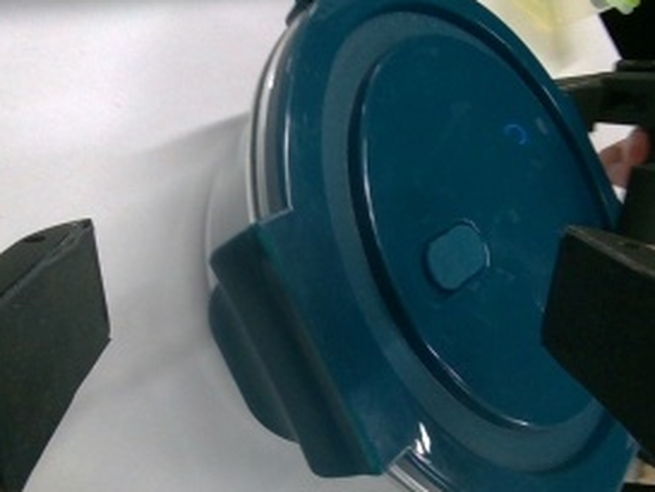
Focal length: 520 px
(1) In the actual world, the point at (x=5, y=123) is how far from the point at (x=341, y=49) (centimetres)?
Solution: I'd say 9.0 cm.
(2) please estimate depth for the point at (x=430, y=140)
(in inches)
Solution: That's 5.1 in.
